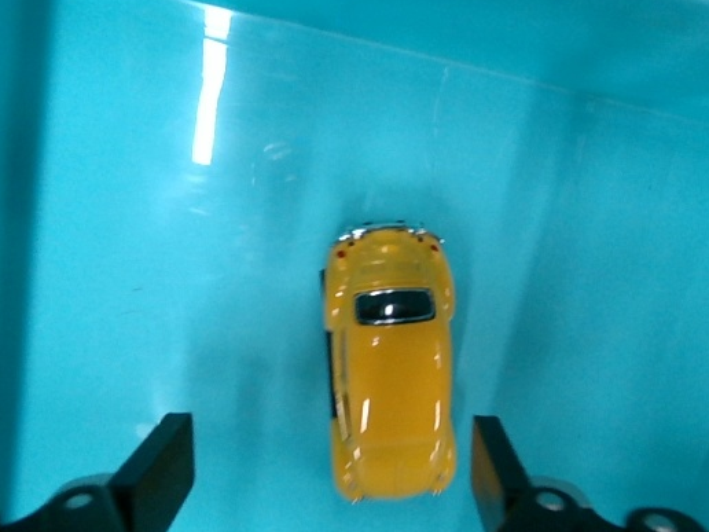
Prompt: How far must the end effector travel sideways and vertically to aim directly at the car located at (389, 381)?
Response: 0.7 inches to the right, then 0.6 inches up.

